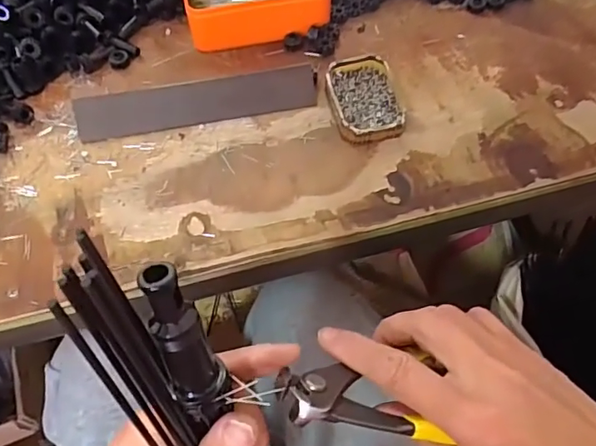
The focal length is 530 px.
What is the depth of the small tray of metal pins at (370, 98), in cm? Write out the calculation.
Edge pixels: (350, 58), (377, 140)
Real size ≈ 8.0 cm
Size in pixels = √((377 − 350)² + (140 − 58)²) = 86 px
Depth = focal length × real size / size in pixels = 530 × 8.0 / 86 = 49.3 cm
